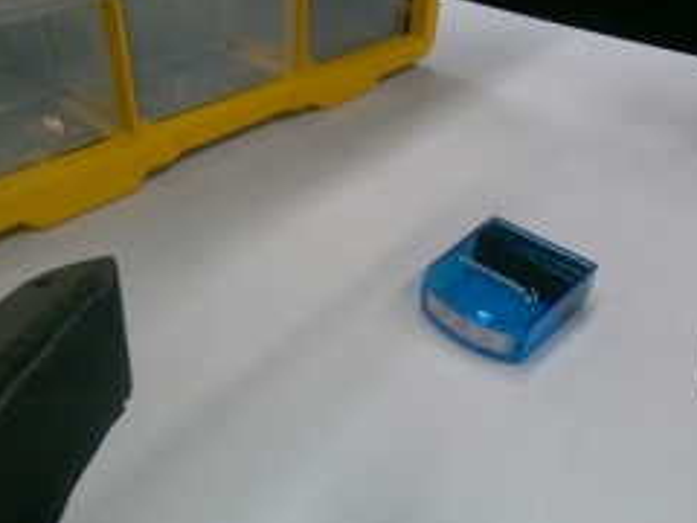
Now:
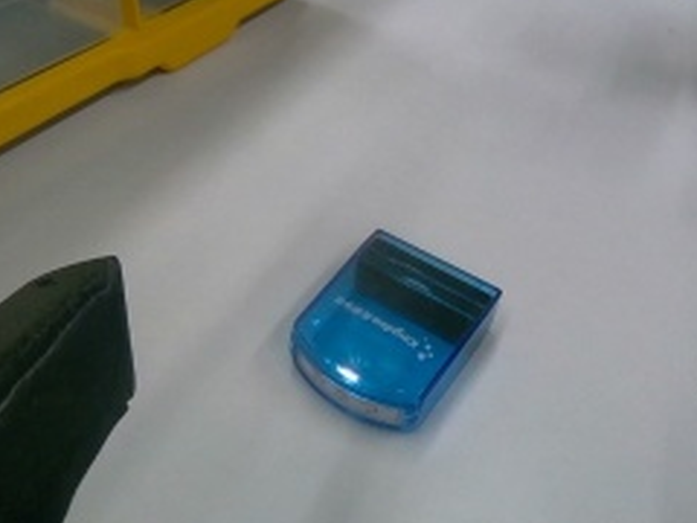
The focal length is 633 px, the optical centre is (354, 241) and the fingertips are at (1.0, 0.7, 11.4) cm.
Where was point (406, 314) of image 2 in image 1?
[516, 272]
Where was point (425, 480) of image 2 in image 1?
[526, 398]
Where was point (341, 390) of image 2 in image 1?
[461, 321]
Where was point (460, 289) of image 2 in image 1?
[562, 261]
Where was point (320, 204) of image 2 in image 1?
[444, 205]
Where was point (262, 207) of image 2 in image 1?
[396, 204]
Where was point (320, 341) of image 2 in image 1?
[446, 283]
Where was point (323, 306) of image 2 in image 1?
[449, 261]
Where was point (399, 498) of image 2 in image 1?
[504, 406]
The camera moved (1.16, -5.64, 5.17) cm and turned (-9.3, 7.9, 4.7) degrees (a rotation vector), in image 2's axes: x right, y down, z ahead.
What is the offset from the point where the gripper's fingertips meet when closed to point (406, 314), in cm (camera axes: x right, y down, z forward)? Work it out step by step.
Same point in image 1: (516, 272)
Lens distortion: small
With the camera's turn undone = (516, 272) rotated by (9.3, -7.9, -4.7) degrees = (424, 160)
Parallax in y = 160 - 314 = -154 px
Pixels from centre = 160 - 241 = -81 px
Depth = (focal length * move down - pixels from centre * move ahead) / parallax = (633 * (-5.64) - (-81) * 5.17) / (-154) = (-3570.12 - (-418.77)) / (-154) = -3151.35 / (-154) = 20.5 cm
Right of the camera = (x - centre x) * depth / focal length = (406 - 354) * 20.5 / 633 = 1.7 cm
Down from the camera = (y - centre y) * depth / focal length = (314 - 241) * 20.5 / 633 = 2.4 cm
Offset = (right, down, depth) - fingertips = (1.7, 2.4, 20.5) - (1.0, 0.7, 11.4) = (0.7, 1.7, 9.1) cm
Between the fingers? no
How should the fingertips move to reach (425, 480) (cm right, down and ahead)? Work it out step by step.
Same point in image 1: (526, 398)
Lens distortion: small
With the camera's turn undone = (526, 398) rotated by (9.3, -7.9, -4.7) degrees = (439, 279)
Parallax in y = 279 - 480 = -201 px
Pixels from centre = 279 - 241 = 38 px
Depth = (focal length * move down - pixels from centre * move ahead) / parallax = (633 * (-5.64) - 38 * 5.17) / (-201) = (-3570.12 - 196.46) / (-201) = -3766.58 / (-201) = 18.7 cm
Right of the camera = (x - centre x) * depth / focal length = (425 - 354) * 18.7 / 633 = 2.1 cm
Down from the camera = (y - centre y) * depth / focal length = (480 - 241) * 18.7 / 633 = 7.1 cm
Offset = (right, down, depth) - fingertips = (2.1, 7.1, 18.7) - (1.0, 0.7, 11.4) = (1.1, 6.4, 7.3) cm
Between the fingers? no
